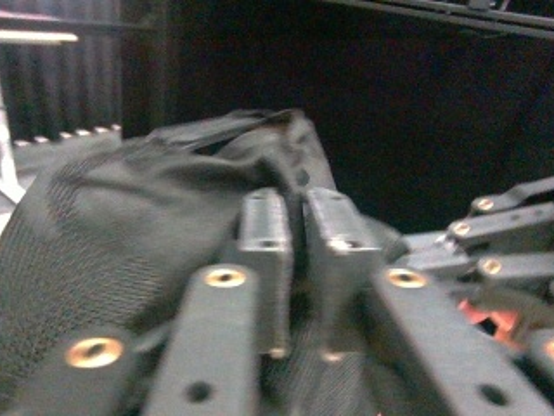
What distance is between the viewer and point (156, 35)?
123.1 centimetres

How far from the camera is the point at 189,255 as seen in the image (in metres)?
0.098

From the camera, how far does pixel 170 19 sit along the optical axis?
121.1cm

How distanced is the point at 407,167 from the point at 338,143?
0.673ft

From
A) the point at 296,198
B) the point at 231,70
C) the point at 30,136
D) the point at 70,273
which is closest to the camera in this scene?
the point at 70,273

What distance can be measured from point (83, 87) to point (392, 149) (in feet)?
6.116

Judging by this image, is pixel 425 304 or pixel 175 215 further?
pixel 175 215

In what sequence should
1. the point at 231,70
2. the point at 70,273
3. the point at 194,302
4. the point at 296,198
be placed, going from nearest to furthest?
1. the point at 194,302
2. the point at 70,273
3. the point at 296,198
4. the point at 231,70

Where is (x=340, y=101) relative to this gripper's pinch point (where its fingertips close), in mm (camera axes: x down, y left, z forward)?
(-307, -172, 956)

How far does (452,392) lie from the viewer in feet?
0.160

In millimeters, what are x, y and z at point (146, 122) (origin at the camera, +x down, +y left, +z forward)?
(-325, 497, 1393)

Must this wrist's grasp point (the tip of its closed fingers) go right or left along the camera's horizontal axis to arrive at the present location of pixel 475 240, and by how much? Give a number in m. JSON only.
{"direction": "right", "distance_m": 0.079}

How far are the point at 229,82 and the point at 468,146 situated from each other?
0.721m

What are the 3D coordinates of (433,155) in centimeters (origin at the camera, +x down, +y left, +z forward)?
(-13.9, -41.1, 100.9)

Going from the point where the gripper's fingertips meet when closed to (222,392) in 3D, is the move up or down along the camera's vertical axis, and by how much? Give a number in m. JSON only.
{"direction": "down", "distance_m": 0.018}

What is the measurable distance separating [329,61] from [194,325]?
108.5 cm

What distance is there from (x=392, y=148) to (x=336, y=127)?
0.167 m

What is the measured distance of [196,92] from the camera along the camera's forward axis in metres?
1.265

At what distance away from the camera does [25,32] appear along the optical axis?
1033mm

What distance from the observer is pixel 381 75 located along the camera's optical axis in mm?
1000

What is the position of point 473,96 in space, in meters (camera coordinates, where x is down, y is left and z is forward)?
(-0.270, -0.473, 0.928)

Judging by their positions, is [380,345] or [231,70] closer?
[380,345]

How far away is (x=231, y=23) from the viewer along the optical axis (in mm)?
1127

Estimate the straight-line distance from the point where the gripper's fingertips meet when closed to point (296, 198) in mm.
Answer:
10

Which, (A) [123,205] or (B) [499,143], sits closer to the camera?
(A) [123,205]

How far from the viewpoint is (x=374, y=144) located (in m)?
1.068

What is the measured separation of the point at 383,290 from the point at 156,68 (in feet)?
4.492
